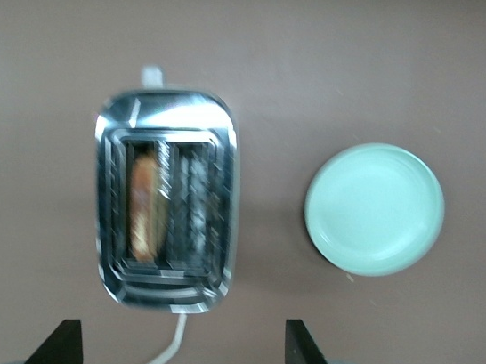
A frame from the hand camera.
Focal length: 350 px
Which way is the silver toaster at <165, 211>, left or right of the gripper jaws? Left.
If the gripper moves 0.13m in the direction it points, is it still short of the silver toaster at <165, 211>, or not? Yep.
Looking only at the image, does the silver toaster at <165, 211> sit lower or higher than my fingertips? Higher.
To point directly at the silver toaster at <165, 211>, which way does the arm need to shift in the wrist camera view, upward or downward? Up.
